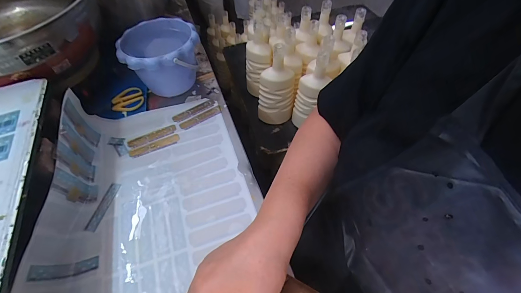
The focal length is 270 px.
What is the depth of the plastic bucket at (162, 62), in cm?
55.4
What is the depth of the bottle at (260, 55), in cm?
88.7
